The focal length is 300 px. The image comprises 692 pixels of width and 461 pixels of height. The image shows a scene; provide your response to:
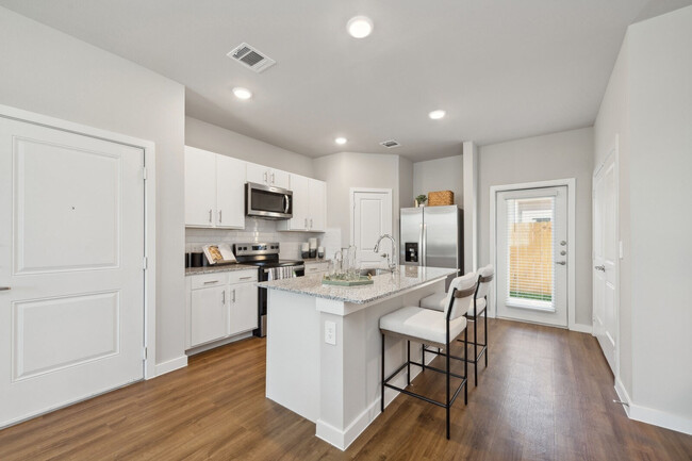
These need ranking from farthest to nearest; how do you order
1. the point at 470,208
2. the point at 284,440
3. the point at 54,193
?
the point at 470,208, the point at 54,193, the point at 284,440

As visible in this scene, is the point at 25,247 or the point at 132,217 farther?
the point at 132,217

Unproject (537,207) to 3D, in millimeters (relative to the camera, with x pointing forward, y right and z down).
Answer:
(4281, 2731, -335)

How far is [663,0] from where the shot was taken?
1.82 meters

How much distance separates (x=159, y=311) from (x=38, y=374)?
0.80m

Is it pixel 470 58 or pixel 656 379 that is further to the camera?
pixel 470 58

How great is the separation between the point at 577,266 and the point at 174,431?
4729mm

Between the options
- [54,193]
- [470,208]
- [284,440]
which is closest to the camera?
[284,440]

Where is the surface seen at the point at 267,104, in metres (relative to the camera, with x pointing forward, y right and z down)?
(3.26, -0.85, -1.37)

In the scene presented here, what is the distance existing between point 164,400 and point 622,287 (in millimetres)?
3526

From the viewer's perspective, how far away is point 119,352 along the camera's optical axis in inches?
94.5

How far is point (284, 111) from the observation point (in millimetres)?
3422

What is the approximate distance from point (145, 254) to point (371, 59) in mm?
2512

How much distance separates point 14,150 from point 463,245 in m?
4.93

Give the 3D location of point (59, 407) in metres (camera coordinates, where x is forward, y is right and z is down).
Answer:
(2.10, -2.01, 1.24)

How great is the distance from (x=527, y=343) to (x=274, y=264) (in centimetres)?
317

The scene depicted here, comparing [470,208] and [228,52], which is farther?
[470,208]

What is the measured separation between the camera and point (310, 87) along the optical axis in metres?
2.91

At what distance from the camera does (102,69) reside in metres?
2.36

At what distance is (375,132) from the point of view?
4125 mm

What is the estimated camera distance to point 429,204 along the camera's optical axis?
16.3 ft

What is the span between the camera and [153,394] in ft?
7.57

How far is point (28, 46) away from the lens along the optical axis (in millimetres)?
2027
